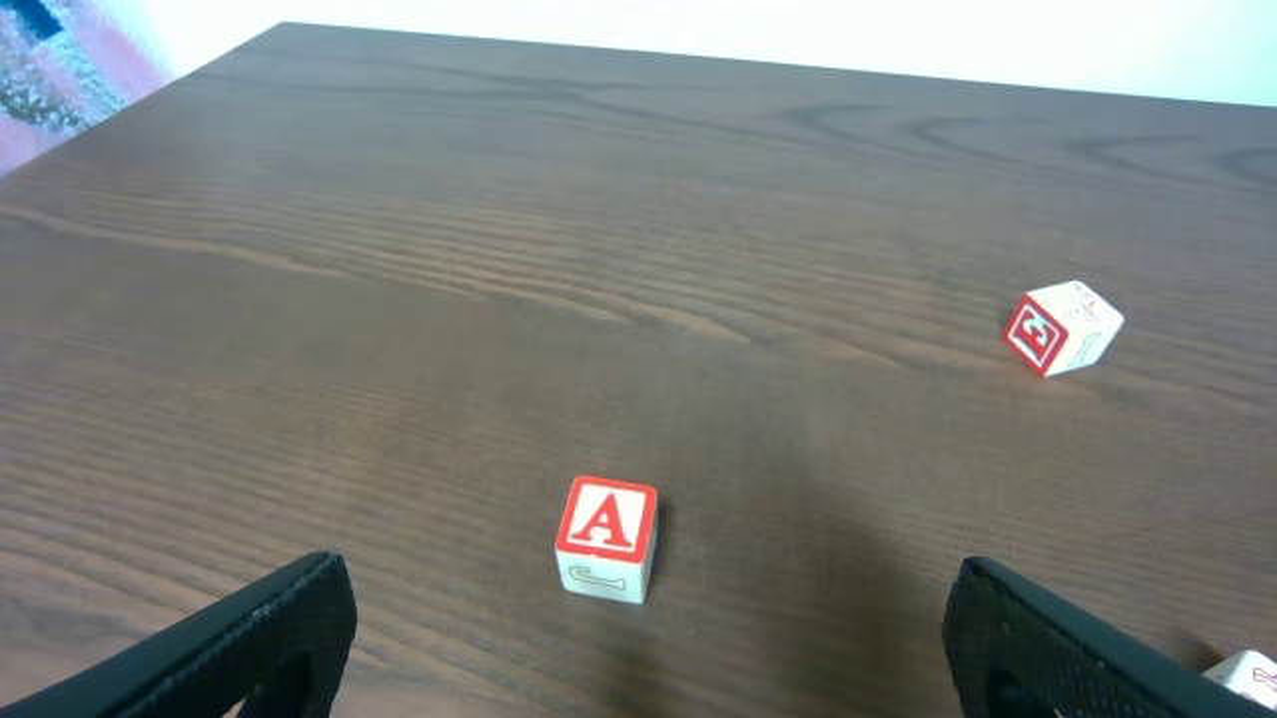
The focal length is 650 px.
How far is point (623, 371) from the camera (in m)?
0.308
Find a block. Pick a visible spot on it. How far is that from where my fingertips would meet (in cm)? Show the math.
Where the fingertips would meet: pixel (636, 589), depth ≈ 9.5 cm
Block: pixel (605, 547), depth ≈ 21.2 cm
Forward = object depth - fingertip depth = 21.2 - 9.5 = 11.7 cm
Right of the fingertips ≈ -1.1 cm
Down from the fingertips ≈ 2.8 cm
Distance = sqrt(forward^2 + right^2 + down^2) = sqrt(11.7^2 + (-1.1)^2 + 2.8^2) = 12.1 cm
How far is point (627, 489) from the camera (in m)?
0.227
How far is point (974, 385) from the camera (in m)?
0.299
